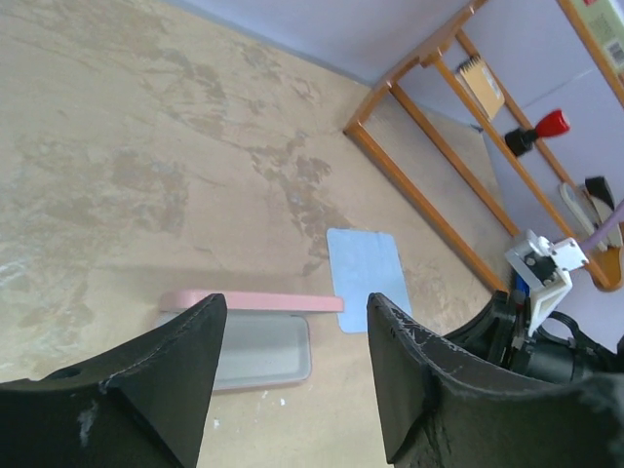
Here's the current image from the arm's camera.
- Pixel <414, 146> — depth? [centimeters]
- The depth is 67.1 centimeters.
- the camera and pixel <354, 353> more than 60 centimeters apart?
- No.
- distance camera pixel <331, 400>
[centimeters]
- I'd say 42.0 centimeters.
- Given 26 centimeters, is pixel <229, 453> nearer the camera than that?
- No.
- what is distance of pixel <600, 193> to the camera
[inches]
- Roughly 23.6 inches from the viewpoint.
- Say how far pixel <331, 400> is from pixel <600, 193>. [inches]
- It's about 21.1 inches.
